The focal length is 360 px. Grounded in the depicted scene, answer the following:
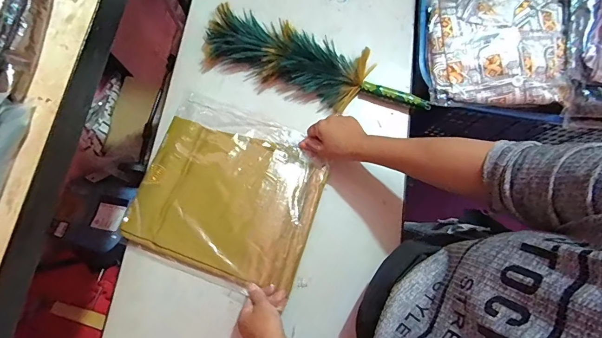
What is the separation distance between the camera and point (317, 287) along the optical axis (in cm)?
59.9

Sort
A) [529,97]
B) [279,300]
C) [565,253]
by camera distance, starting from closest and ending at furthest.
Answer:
[565,253] → [279,300] → [529,97]

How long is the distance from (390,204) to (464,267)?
0.275 m

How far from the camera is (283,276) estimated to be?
554 mm

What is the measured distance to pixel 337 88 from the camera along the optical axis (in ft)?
2.054

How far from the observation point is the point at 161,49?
1.398 m

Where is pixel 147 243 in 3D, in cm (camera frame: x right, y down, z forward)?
(-25.0, 12.0, 57.9)

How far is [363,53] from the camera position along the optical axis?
2.030 feet

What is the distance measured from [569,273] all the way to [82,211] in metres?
1.128

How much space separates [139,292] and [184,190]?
0.171 m

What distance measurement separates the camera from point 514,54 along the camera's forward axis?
601 millimetres

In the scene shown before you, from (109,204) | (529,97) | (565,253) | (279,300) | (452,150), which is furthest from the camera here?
(109,204)

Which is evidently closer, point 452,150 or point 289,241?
point 452,150

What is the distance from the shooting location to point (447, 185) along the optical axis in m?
0.458

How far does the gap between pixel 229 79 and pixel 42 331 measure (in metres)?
0.812

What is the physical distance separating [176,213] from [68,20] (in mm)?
321

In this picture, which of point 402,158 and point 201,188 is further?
point 201,188

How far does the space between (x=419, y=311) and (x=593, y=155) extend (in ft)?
0.675

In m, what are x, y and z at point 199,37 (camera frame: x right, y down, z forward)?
(-0.197, -0.254, 0.690)

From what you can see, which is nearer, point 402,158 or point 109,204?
point 402,158

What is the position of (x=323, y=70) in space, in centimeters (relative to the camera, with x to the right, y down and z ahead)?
(3.9, -17.2, 62.4)

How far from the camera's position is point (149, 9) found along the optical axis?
53.06 inches

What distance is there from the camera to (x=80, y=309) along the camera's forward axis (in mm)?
928
